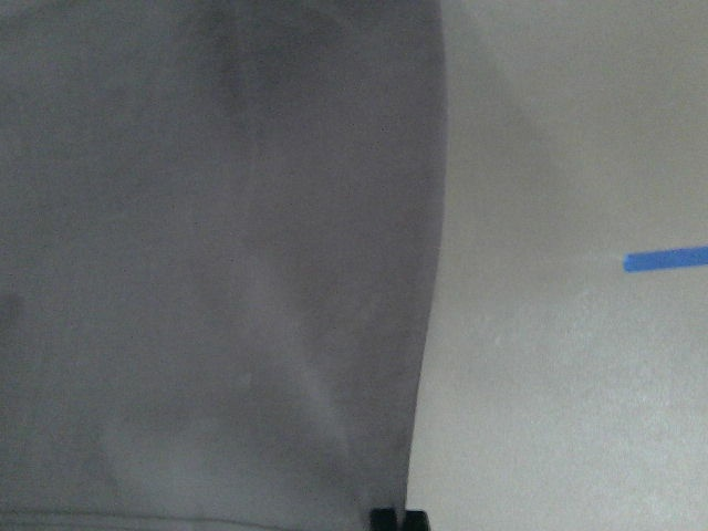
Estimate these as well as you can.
Find the distance between pixel (610, 398) and the camera. In millimeters, please. Digits only.
288

Find the distance between pixel (586, 425) and the camera. In millimeters, please. Digits only.
295

Find the distance between pixel (149, 53) and the camera. In millimeters, please. Digits only.
302

Find the distance between pixel (476, 122) and the camera. In millimeters, please. Digits only.
277

Find the distance between pixel (93, 273) and the camera. In millimeters, please. Digits only.
299

Find the distance between pixel (257, 19) and the camera. In millimeters, please. Digits only.
291

How far off is pixel (476, 122) from pixel (257, 19), in millimeters? Digits only.
137

What distance separates pixel (597, 126) from the camera, in millimeters? Digits only.
263

